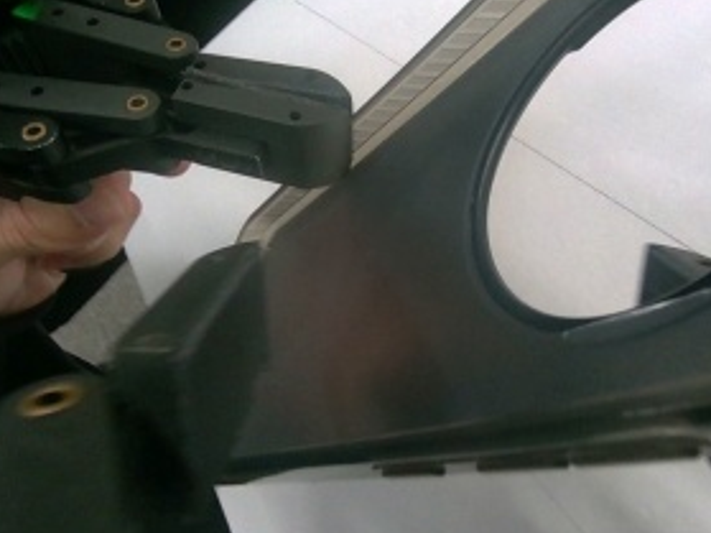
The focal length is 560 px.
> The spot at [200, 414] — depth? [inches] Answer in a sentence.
The camera is 2.8 inches from the spot at [200, 414].
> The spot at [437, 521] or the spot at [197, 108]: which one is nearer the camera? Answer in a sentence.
The nearer one is the spot at [197, 108].
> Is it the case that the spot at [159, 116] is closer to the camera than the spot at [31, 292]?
Yes
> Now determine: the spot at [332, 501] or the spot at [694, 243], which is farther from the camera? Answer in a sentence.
I think the spot at [332, 501].
